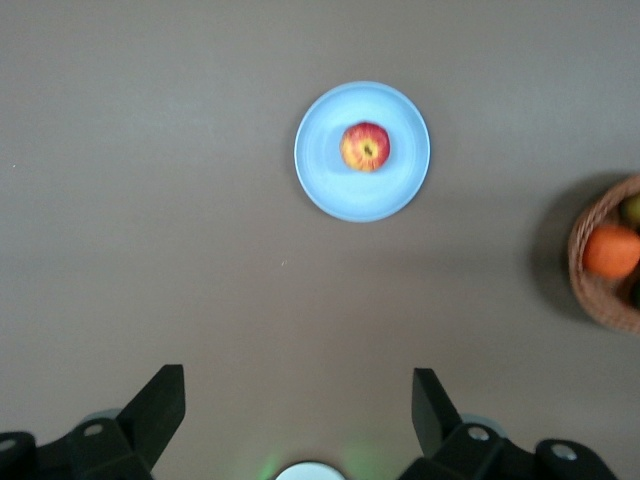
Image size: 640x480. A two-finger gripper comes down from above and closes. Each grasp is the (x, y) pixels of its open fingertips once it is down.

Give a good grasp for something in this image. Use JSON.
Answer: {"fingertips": [[360, 115], [366, 177]]}

